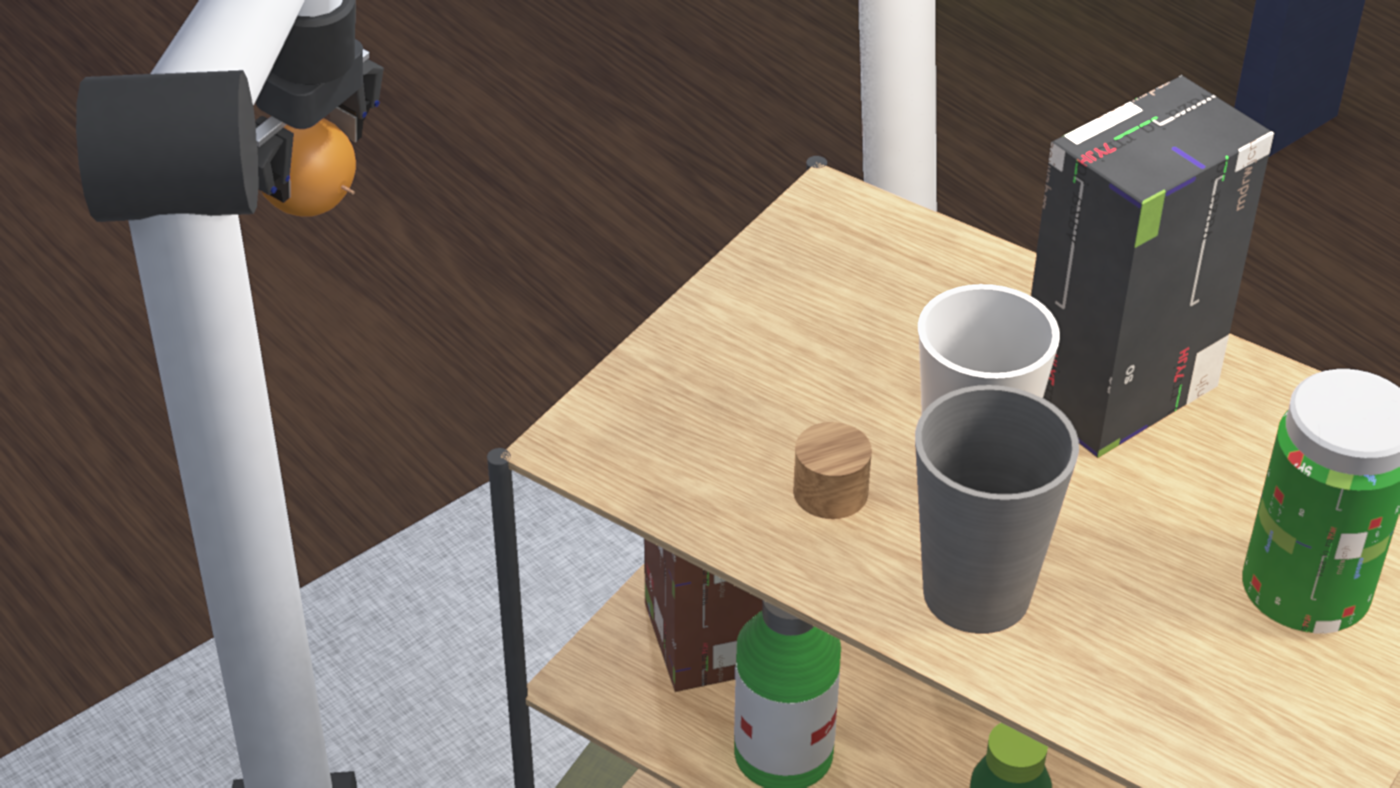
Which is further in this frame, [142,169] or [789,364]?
[789,364]

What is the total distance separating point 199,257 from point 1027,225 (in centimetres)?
204.6

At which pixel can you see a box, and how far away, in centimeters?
(1145, 256), 109.0 centimeters

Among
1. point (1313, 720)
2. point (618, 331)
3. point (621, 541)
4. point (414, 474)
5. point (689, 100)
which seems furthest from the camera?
point (689, 100)

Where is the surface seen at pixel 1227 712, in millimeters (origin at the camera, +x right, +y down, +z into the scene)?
(245, 148, 1055)

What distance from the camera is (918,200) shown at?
1531mm

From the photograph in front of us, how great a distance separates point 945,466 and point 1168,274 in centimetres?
15.0

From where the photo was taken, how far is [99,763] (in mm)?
1515

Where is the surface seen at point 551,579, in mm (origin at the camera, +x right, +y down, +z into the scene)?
(-107, 134, 1638)

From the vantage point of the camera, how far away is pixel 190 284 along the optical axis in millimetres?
1021

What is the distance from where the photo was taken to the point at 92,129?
0.966 meters

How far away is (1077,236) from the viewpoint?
3.643 feet

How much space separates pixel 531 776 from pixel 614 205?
1.687m

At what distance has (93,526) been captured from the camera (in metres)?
2.546

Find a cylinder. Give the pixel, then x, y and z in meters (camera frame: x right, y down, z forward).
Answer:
(832, 470), at (0.066, 0.038, 1.125)

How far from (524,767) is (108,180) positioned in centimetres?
50.9

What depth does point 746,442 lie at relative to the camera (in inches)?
46.61

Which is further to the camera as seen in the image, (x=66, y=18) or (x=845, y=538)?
(x=66, y=18)

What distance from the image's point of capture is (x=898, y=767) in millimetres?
1270
